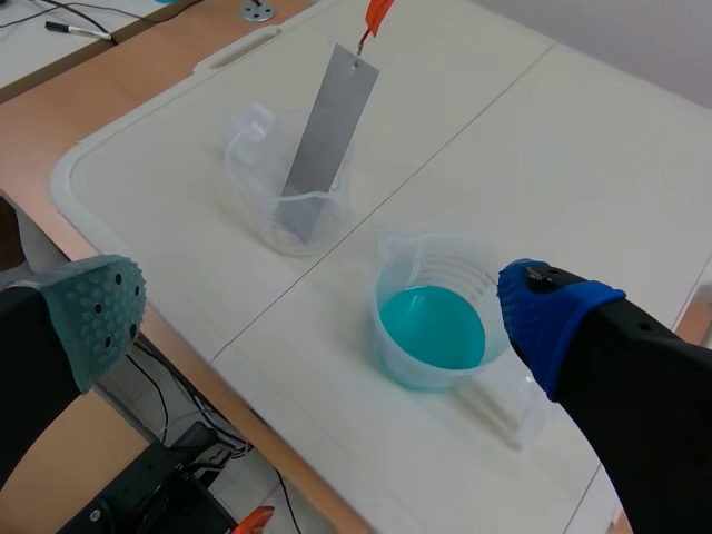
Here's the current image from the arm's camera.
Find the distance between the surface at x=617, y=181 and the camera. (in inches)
about 17 in
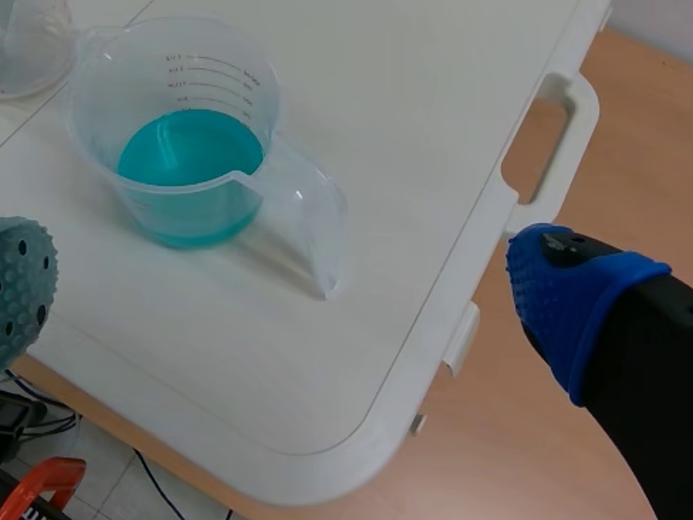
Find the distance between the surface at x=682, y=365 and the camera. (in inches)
about 3 in
